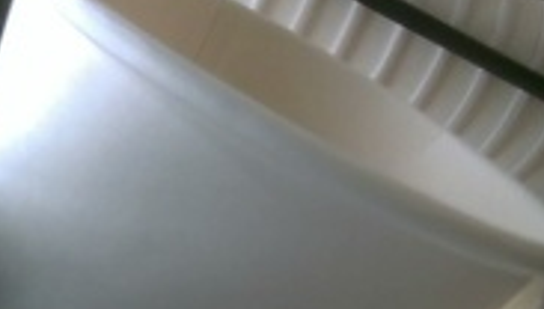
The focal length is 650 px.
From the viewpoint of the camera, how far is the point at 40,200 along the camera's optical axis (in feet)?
0.232

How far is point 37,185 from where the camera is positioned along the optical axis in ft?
0.233

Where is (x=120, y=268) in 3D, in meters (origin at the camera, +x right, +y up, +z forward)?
(-0.016, -0.012, 0.068)

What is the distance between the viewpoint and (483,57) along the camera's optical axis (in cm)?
19.2

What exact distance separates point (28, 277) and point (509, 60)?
15.9 cm

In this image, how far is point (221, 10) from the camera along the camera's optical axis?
128mm

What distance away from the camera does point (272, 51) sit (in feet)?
0.426

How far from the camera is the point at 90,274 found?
7.0 cm

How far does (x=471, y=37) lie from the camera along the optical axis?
0.636 ft

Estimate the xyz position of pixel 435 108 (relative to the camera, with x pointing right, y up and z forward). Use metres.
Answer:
(0.048, 0.014, 0.203)

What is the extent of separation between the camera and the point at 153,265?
0.066 metres

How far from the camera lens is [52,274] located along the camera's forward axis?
7.2cm

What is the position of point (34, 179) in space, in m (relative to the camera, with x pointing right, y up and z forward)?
(-0.027, -0.003, 0.071)
